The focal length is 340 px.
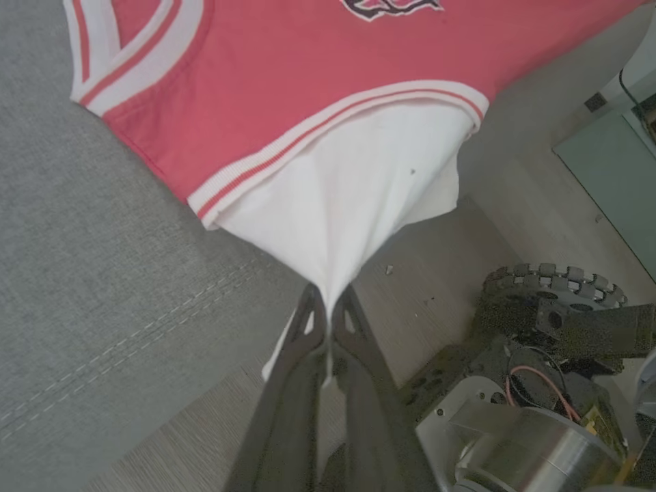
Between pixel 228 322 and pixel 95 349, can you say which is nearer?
pixel 95 349

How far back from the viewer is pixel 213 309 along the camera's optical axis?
180 mm

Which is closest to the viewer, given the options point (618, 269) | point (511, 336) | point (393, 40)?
point (393, 40)

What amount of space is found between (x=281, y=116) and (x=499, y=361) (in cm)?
45.1

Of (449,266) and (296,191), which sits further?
(449,266)

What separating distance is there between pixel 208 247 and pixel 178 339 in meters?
0.051

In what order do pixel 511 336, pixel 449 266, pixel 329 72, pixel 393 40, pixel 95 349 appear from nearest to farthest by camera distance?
pixel 95 349
pixel 329 72
pixel 393 40
pixel 511 336
pixel 449 266

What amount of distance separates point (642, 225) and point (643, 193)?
3.31 inches

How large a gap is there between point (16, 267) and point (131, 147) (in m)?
0.072

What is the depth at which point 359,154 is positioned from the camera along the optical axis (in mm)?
136

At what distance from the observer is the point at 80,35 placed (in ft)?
0.520

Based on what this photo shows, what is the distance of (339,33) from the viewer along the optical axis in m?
0.188

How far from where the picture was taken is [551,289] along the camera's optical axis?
18.99 inches

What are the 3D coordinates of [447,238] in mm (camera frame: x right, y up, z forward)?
(239, 15, 672)

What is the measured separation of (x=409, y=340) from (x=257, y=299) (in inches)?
17.67

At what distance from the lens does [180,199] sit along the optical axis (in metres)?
0.155

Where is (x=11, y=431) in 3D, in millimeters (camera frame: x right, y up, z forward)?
(-139, -81, 136)

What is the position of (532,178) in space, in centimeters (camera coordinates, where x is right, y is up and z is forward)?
(48.7, 16.0, 79.5)

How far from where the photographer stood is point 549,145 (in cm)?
84.5

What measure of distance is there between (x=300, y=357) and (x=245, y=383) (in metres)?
0.447

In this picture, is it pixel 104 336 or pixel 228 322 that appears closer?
pixel 104 336

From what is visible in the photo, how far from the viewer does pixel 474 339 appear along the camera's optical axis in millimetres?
512

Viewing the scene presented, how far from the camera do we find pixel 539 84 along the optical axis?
0.311 meters
